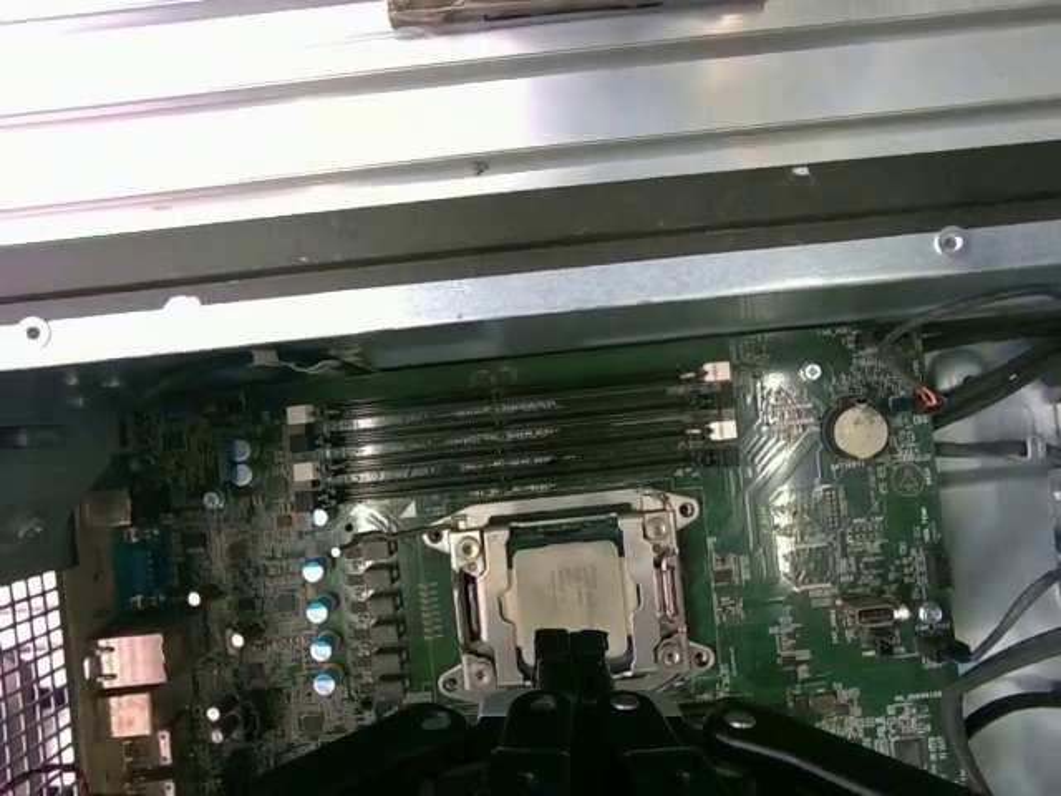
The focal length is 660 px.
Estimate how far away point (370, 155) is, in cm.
27.3
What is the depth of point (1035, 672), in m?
0.255
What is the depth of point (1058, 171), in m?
0.096
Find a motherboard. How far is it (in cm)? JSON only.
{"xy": [348, 548], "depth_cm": 24.5}
